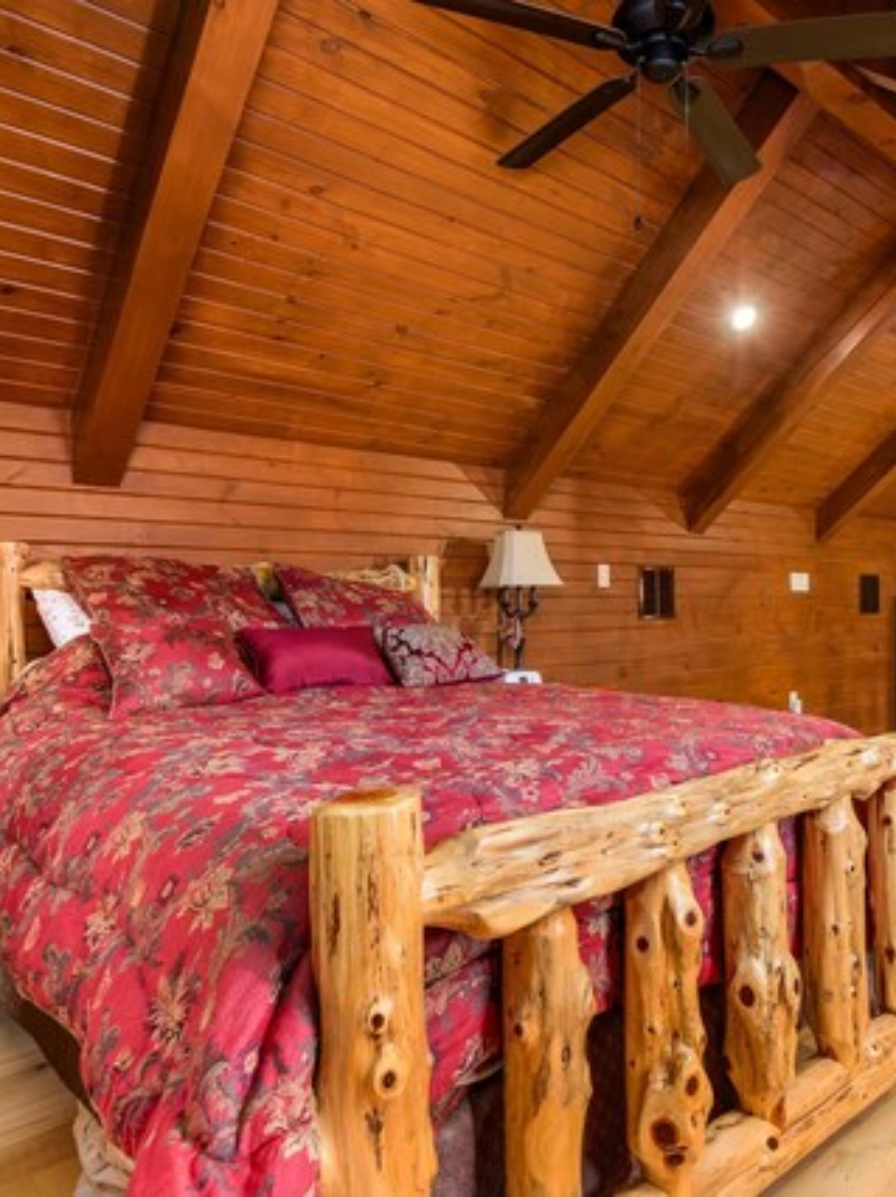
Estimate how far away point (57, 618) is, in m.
2.680
